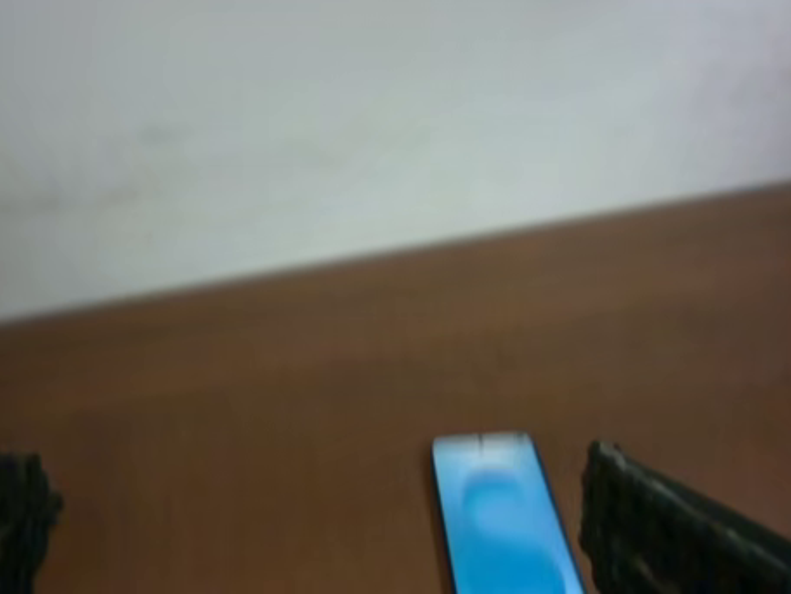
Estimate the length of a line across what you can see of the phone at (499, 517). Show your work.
Actual size ≈ 7.3 cm
Endpoints: (444, 527), (553, 508)
Size in the image = sqrt((553 - 444)^2 + (527 - 508)^2) = 111 px
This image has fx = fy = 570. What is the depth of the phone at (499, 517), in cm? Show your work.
Distance = focal length * actual size / size in the image = 570 * 7.3 / 111 = 37.5 cm
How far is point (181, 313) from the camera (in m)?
0.580
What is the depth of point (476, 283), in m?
0.571
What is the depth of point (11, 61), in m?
0.454
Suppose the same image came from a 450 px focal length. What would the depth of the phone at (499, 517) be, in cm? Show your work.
Distance = focal length * actual size / size in the image = 450 * 7.3 / 111 = 29.6 cm
